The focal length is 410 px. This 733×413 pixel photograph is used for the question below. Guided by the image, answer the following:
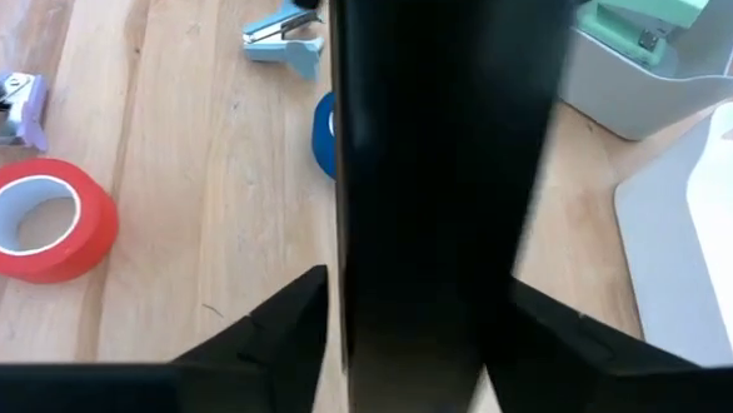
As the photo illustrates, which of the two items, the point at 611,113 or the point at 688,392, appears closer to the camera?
the point at 688,392

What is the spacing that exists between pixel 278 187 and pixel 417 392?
0.577 ft

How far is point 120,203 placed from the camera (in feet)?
0.742

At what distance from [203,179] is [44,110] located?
4.10 inches

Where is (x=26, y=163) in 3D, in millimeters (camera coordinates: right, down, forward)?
(-172, -22, 200)

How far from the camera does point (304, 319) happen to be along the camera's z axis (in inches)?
2.97

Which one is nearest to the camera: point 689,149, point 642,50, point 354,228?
point 354,228

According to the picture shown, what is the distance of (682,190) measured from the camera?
228 millimetres

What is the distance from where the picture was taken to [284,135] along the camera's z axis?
261 millimetres

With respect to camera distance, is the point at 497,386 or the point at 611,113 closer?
the point at 497,386

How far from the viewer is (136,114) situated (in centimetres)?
24.8

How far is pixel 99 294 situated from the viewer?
0.679 feet

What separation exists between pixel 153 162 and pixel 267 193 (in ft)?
0.229

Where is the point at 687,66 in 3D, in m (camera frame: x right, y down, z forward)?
(0.259, -0.113, 0.333)

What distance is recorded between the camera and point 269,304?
7.8 cm

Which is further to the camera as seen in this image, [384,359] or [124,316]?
[124,316]

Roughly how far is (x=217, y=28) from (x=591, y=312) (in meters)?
0.311

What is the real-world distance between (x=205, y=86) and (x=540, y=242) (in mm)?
241

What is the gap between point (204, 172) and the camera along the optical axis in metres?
0.242

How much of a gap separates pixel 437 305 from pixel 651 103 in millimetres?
272

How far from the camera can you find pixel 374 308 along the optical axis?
7.7cm

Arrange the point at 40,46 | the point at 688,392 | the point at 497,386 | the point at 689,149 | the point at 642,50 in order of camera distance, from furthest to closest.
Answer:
the point at 642,50 > the point at 40,46 > the point at 689,149 > the point at 497,386 > the point at 688,392

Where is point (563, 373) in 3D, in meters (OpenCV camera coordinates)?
(0.031, 0.027, 0.065)
